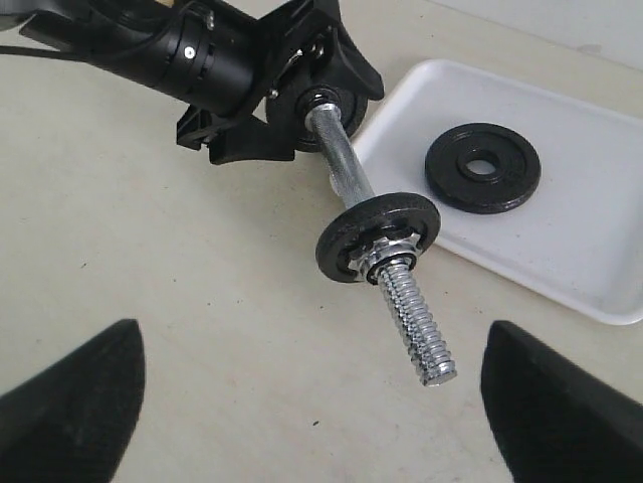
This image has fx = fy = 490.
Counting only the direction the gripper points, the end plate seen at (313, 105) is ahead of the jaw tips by 32.4 centimetres.
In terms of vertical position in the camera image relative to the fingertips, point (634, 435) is further down.
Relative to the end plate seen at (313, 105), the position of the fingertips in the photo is lower.
